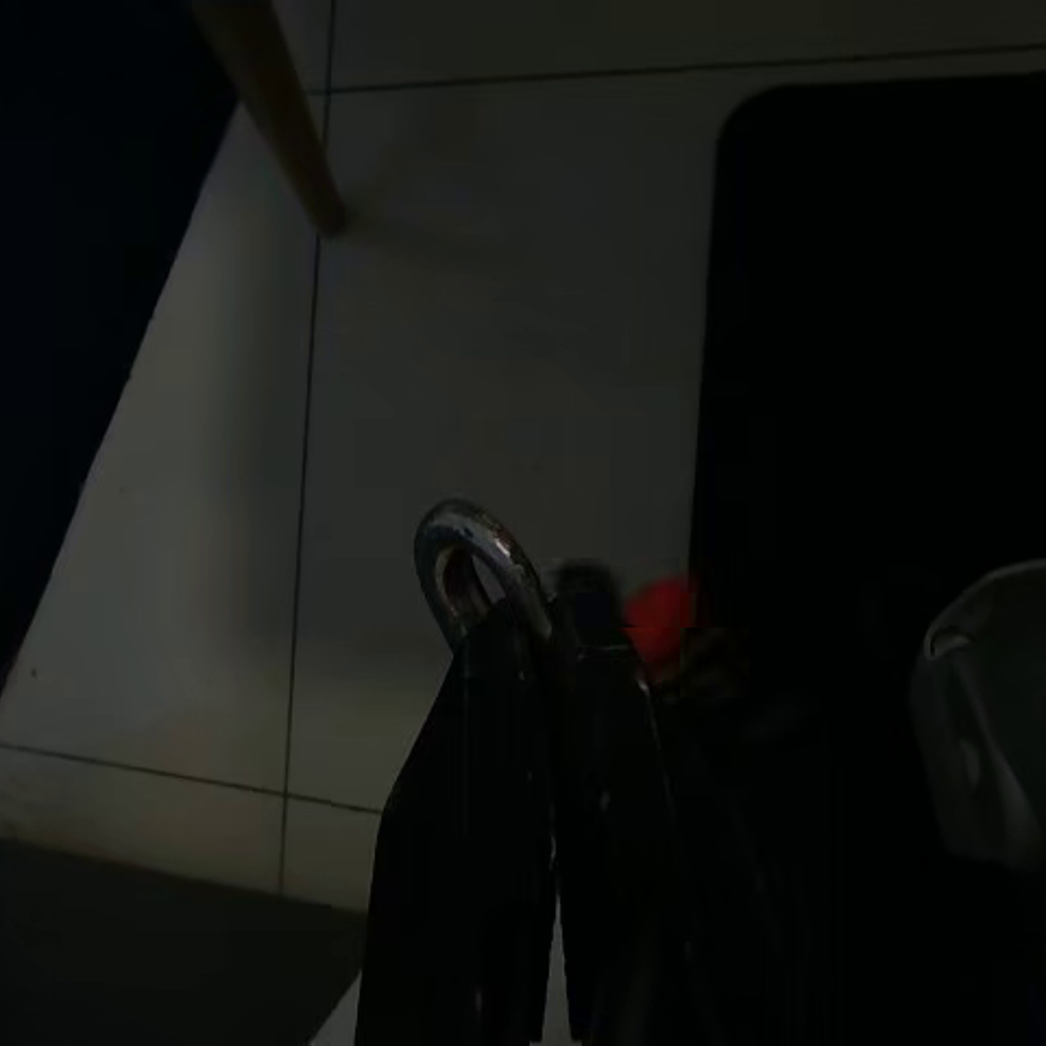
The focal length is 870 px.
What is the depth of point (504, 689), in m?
0.080
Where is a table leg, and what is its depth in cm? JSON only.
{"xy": [280, 112], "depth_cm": 51.3}
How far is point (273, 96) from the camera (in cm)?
49.5
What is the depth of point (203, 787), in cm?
70.4
